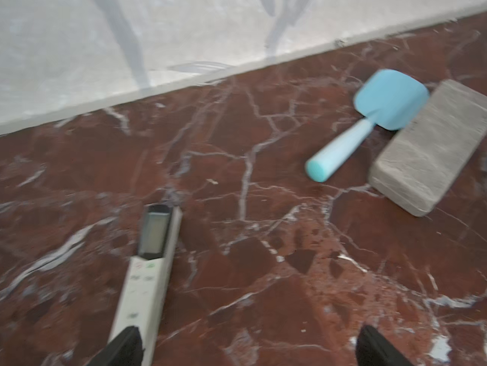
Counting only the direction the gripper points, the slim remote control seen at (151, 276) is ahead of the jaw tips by 11 cm.
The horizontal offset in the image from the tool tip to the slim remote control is 9 cm left.
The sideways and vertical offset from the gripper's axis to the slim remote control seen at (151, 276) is 9 cm left and 7 cm down.
